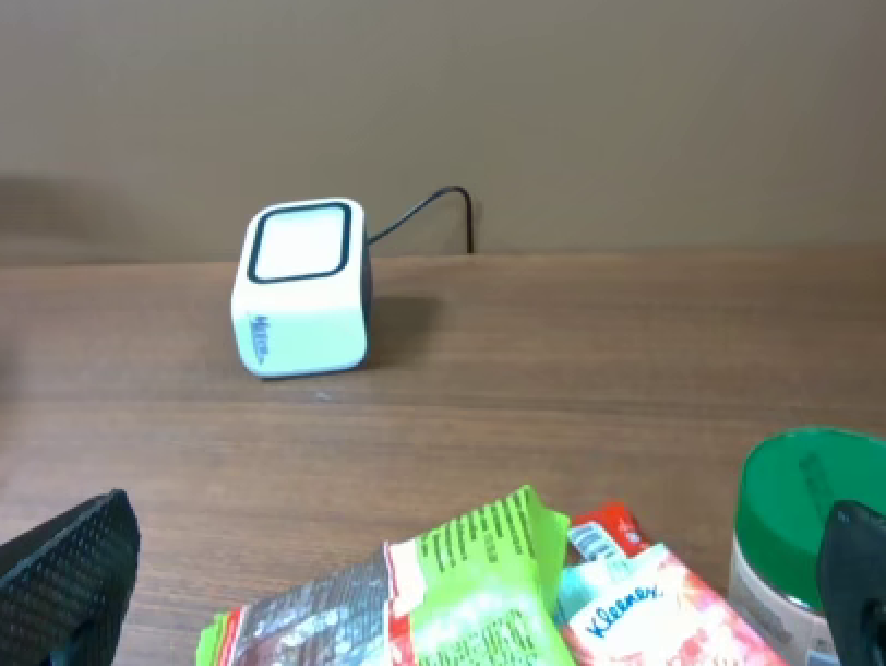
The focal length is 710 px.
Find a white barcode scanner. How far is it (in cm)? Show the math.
Position in the image: (302, 289)
Opposite edges: (232, 294), (369, 281)
Size in pixels = √((369 - 232)² + (294 - 281)²) = 138 px
Actual size ≈ 9.3 cm
Depth = focal length × actual size / size in pixels = 710 × 9.3 / 138 = 47.8 cm
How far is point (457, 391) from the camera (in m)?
0.455
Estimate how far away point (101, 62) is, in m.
0.628
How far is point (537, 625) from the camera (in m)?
0.220
